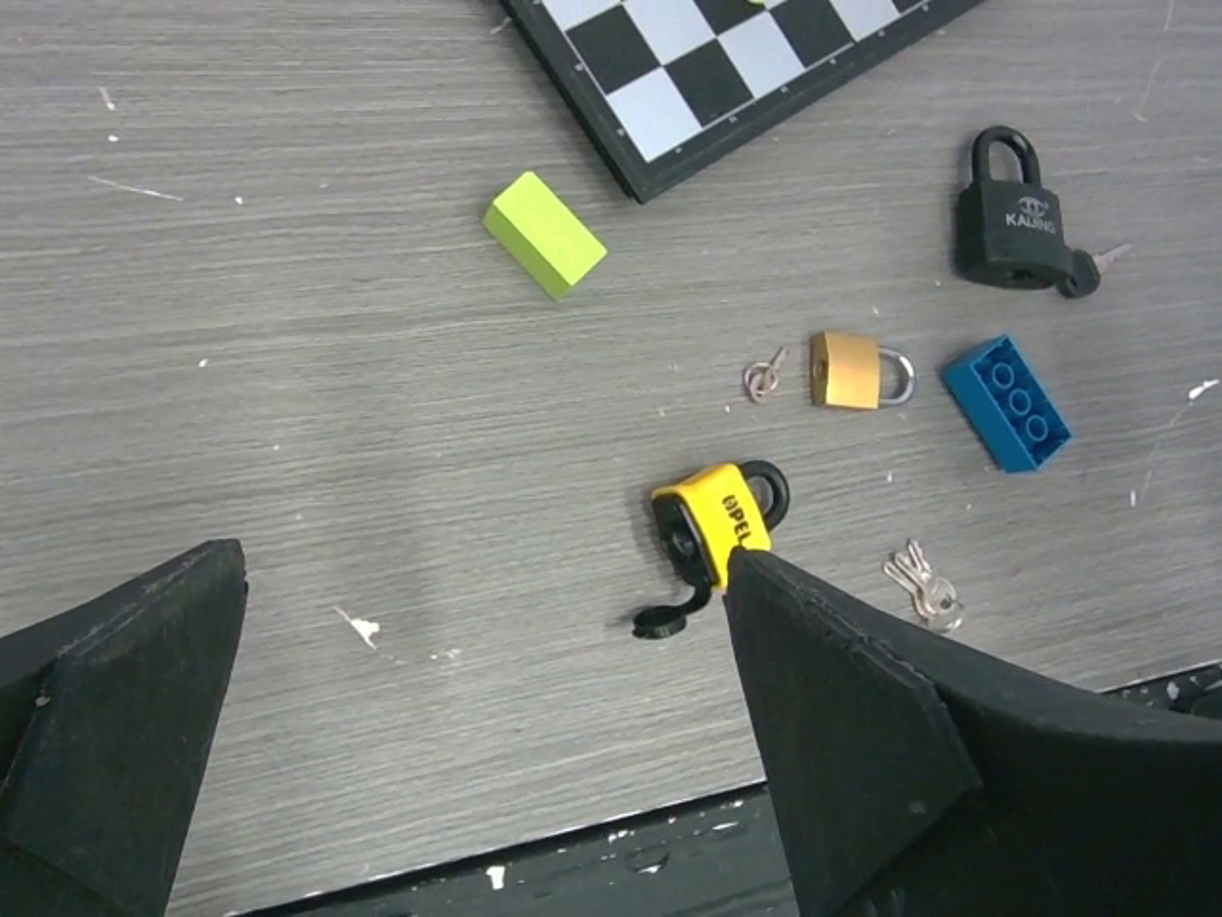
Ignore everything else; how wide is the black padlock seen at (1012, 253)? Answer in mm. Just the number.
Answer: 51
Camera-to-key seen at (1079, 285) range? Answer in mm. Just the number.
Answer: 456
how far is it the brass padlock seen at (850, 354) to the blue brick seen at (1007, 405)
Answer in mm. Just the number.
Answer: 89
